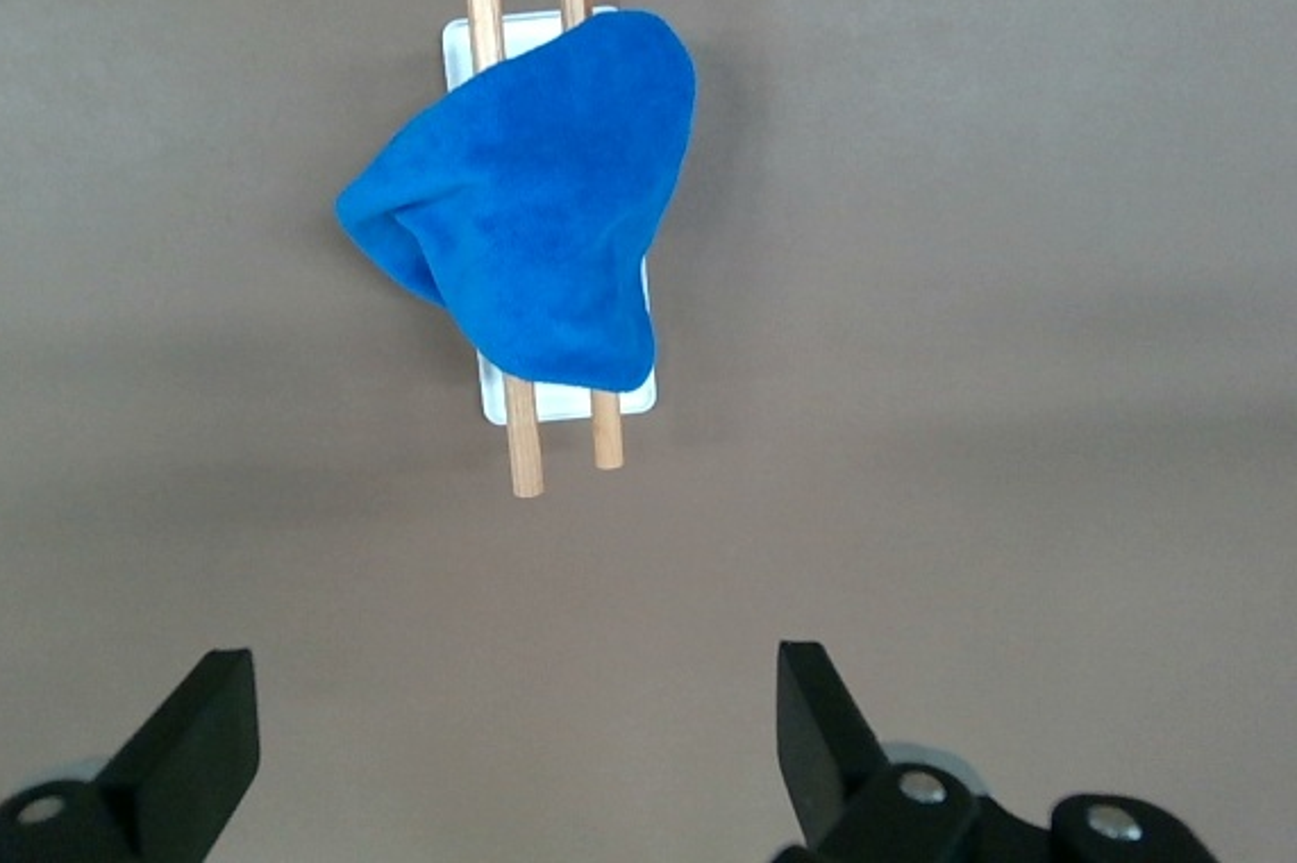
Prompt: the towel how wide
Response: Approximately 146 millimeters.

